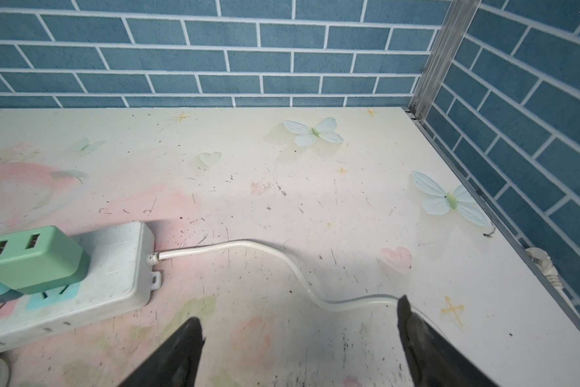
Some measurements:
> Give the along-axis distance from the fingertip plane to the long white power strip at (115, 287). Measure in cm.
~7.7 cm
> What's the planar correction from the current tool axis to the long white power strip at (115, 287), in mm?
left 155 mm and down 60 mm
